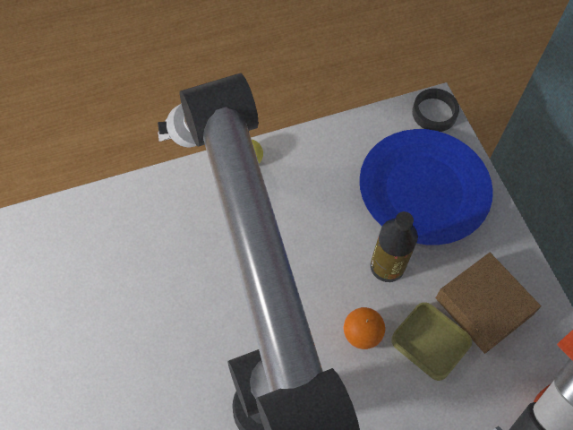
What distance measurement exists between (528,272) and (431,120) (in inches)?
14.40

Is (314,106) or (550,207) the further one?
(314,106)

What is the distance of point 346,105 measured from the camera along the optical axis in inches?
97.41

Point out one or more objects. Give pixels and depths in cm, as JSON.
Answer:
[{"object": "box", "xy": [487, 302], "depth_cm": 136.7}, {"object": "plate", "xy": [427, 184], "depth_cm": 152.7}]

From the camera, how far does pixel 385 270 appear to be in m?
1.390

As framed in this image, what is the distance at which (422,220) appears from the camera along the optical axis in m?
1.489

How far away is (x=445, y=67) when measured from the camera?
255.9cm

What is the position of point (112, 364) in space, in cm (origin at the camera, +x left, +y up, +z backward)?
(30.5, -26.1, -134.1)

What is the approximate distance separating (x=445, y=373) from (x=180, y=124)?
0.630 metres

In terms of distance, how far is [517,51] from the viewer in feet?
8.535

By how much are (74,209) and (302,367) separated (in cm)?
75.4

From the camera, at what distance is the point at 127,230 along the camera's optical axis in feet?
4.799

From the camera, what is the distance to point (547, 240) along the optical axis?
6.346 ft

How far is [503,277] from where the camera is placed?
4.565ft

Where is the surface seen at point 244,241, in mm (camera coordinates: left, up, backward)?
(54, -34, -991)

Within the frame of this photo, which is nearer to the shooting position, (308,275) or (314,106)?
(308,275)

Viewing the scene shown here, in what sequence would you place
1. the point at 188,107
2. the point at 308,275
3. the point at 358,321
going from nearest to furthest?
the point at 188,107 → the point at 358,321 → the point at 308,275

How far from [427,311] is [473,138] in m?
0.403
